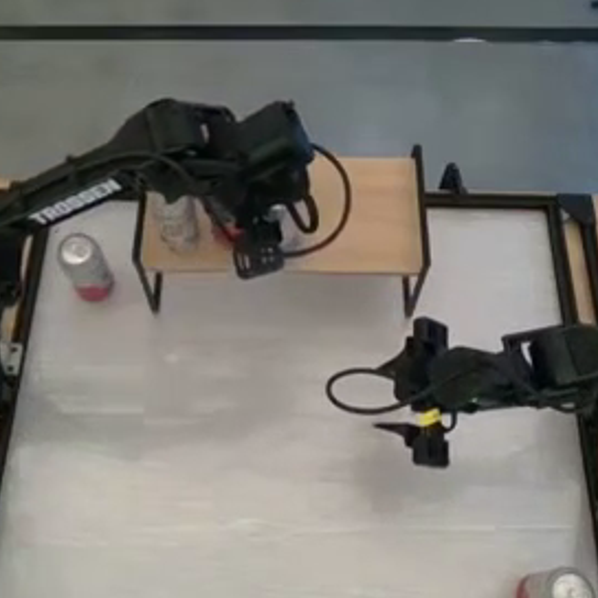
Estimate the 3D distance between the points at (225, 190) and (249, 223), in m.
0.098
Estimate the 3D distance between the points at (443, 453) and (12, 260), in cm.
52.9
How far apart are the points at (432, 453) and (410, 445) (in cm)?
2.8
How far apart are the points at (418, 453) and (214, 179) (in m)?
0.401
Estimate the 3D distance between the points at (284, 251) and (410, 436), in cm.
26.8
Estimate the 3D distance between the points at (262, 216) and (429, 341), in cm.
25.9
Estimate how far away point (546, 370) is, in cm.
73.9
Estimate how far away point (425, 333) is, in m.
0.867
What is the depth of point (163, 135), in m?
0.625
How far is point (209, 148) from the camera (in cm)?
69.5
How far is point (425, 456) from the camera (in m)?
0.819
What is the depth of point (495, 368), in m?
0.711
